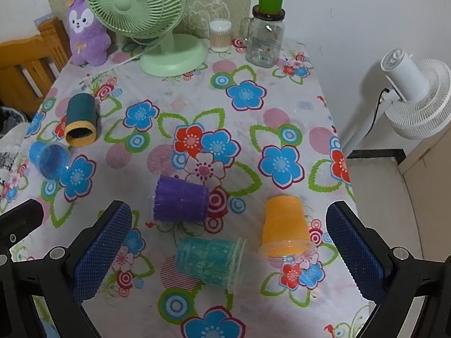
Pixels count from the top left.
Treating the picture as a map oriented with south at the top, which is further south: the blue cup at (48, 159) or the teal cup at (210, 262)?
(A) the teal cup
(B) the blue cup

(B) the blue cup

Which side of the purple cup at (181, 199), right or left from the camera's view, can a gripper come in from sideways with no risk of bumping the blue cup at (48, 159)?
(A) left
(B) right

(B) right

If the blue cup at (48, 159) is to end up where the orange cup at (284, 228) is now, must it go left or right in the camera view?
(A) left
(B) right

(B) right

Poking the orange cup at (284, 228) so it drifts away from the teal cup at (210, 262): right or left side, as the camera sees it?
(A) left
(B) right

(A) left

